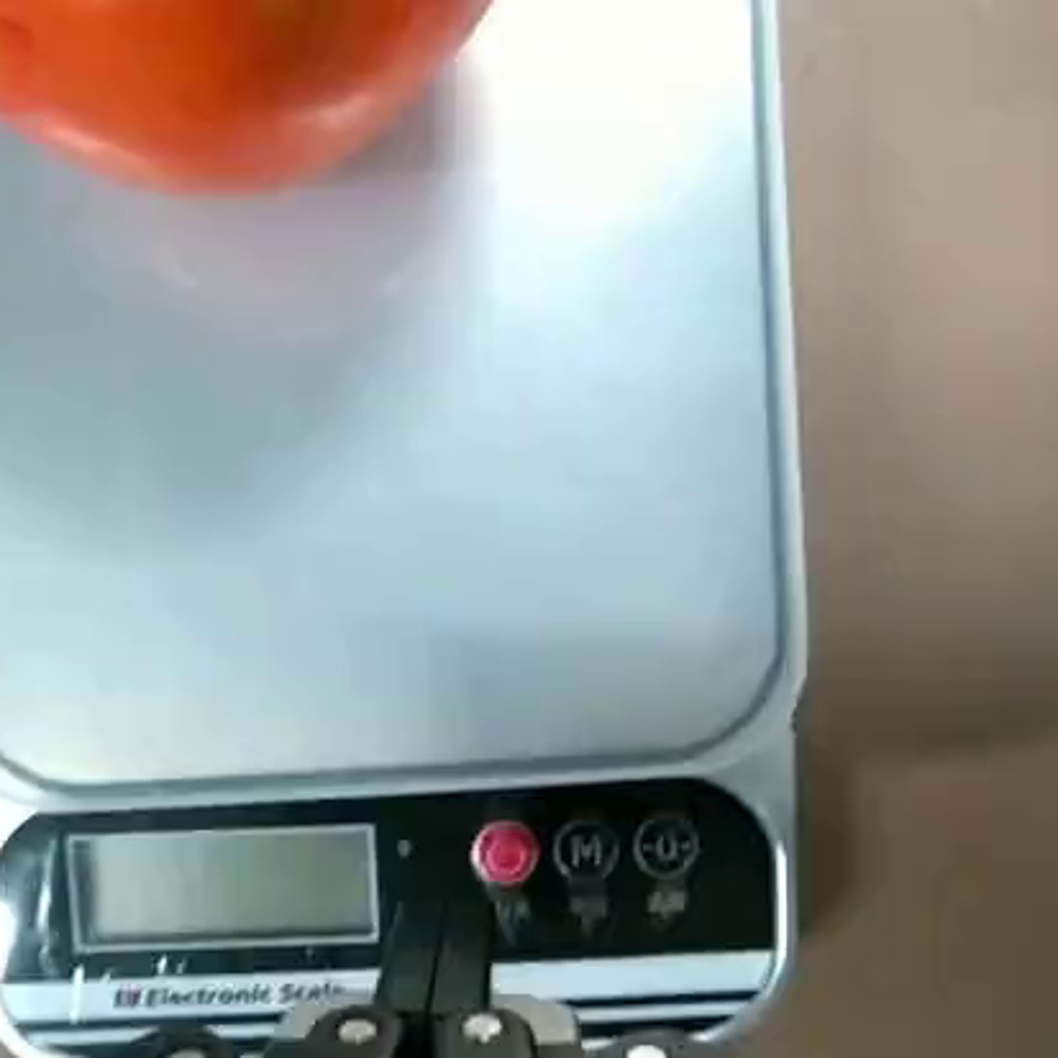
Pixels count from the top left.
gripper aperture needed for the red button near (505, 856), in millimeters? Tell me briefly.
The width of the red button near (505, 856) is 12 mm.
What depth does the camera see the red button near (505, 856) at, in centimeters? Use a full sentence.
The range from the camera to the red button near (505, 856) is 18 cm.
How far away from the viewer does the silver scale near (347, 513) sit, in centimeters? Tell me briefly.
The silver scale near (347, 513) sits 16 cm from the camera.
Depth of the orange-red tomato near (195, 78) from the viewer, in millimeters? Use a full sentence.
Looking through the camera, the orange-red tomato near (195, 78) is about 108 mm away.
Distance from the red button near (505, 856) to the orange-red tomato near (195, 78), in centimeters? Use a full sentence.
The real-world distance between the orange-red tomato near (195, 78) and the red button near (505, 856) is approximately 13 cm.
